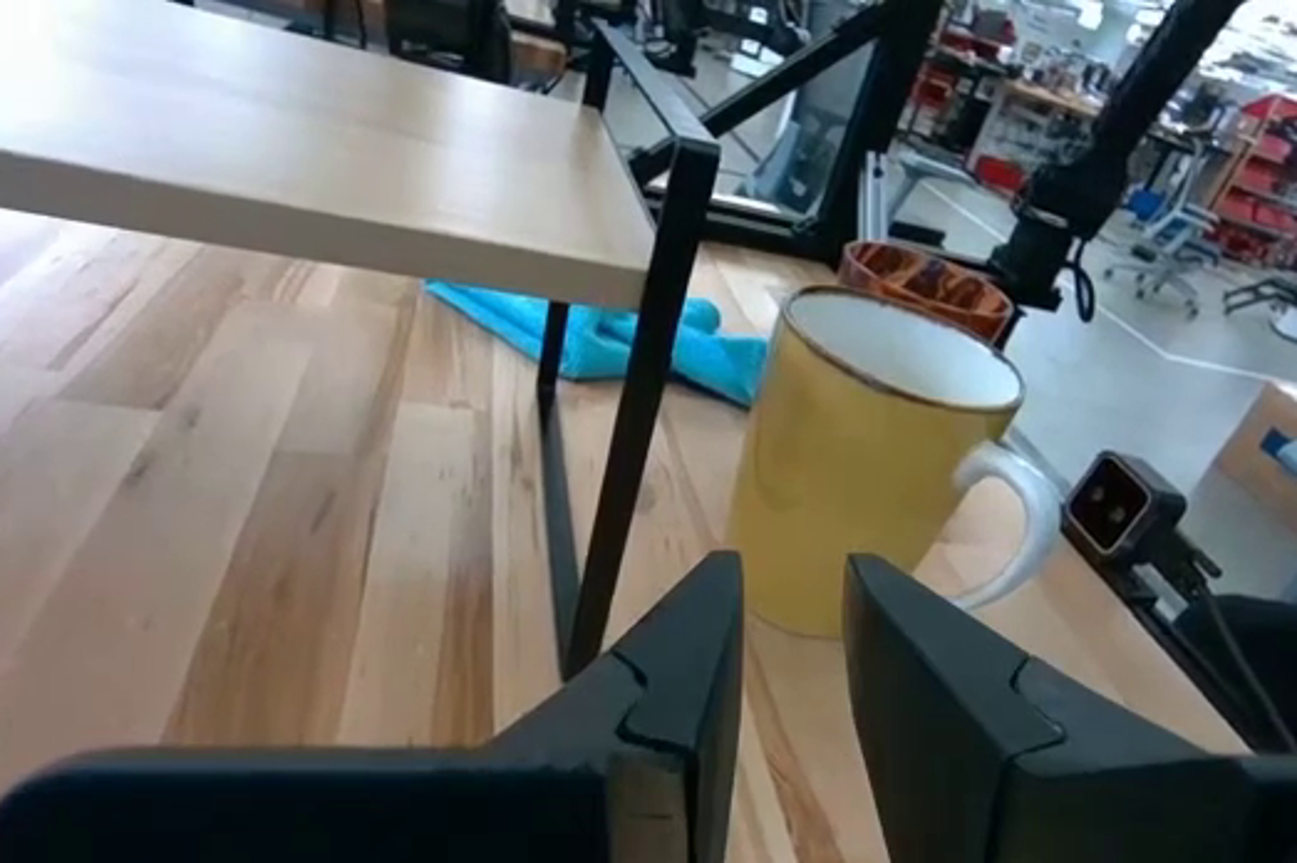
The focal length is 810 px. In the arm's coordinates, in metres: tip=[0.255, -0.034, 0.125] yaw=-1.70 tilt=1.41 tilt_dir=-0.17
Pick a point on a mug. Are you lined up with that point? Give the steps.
Mug: pixel (876, 472)
Spot straight below the gripper: below the picture
Gap right in the picture ≈ 0.058 m
Gap up in the picture ≈ 0.153 m
Picture right, in the arm's axes = (cos(yaw), sin(yaw)) = (cos(-1.70), sin(-1.70)) = (-0.129, -0.992)
Picture up, in the arm's axes = (-sin(yaw), cos(yaw)) = (0.992, -0.129)
Move = gap right × picture right + gap up × picture up = 0.058 × (-0.129, -0.992) + 0.153 × (0.992, -0.129) = (0.144, -0.077) m
Target = tip + move = (0.255, -0.034) + (0.144, -0.077) = (0.399, -0.111) m
Length of the move = √(0.144² + (-0.077)²) = 0.163 m
Lined up (within 0.02 m)? 0.163 ≥ 0.02, so no
